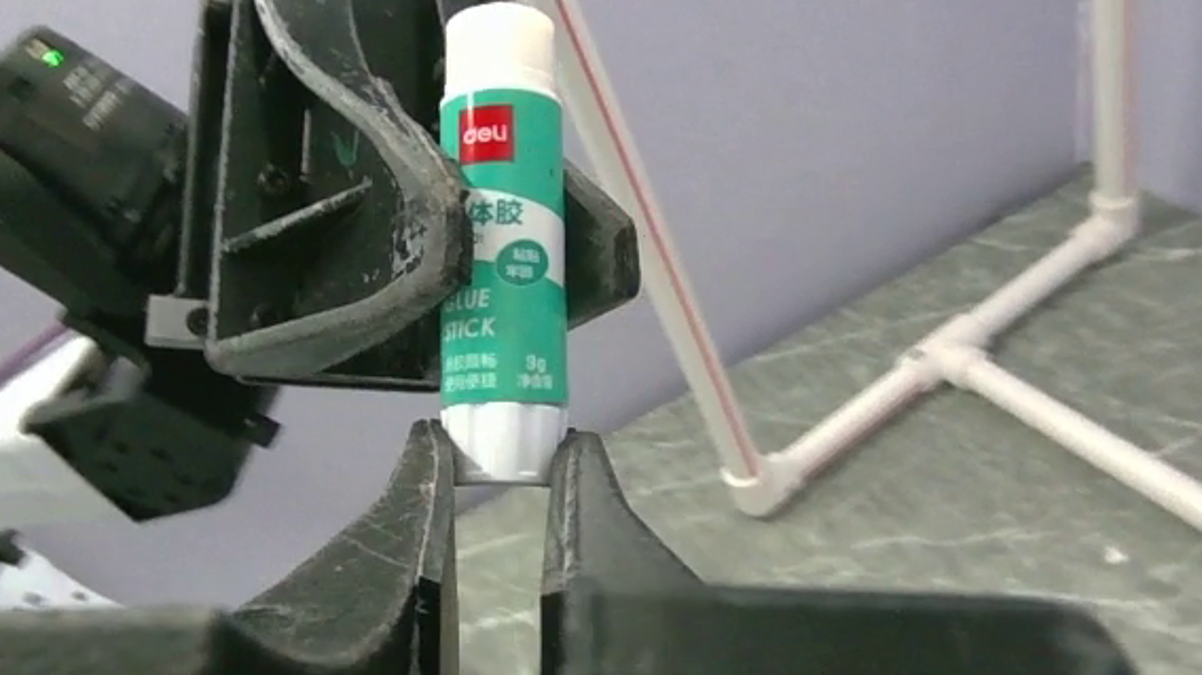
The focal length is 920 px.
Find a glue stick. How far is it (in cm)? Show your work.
Position in the image: (508, 244)
Opposite edges: (505, 3), (505, 481)
Size in the image = 481 − 3 = 478 px
Actual size ≈ 7.4 cm
Depth = focal length × actual size / size in the image = 920 × 7.4 / 478 = 14.2 cm
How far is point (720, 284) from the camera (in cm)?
81.6
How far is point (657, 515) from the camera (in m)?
0.745
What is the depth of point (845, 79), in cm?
75.3
